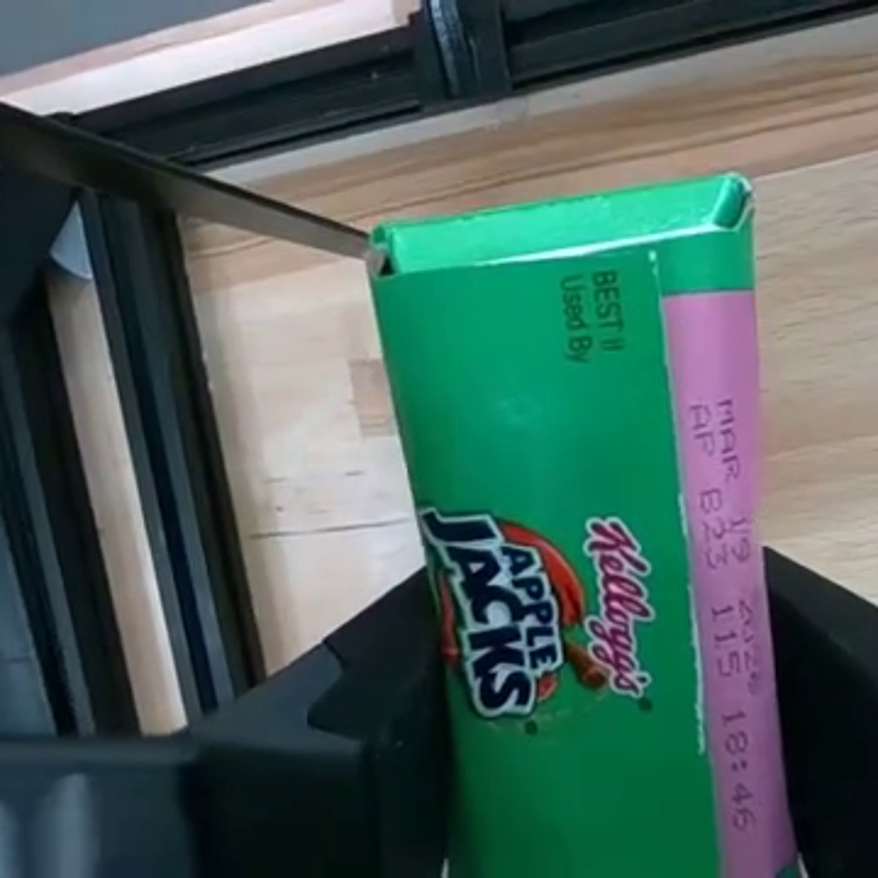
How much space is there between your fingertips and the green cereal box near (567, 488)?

Estimated at 4.2cm.

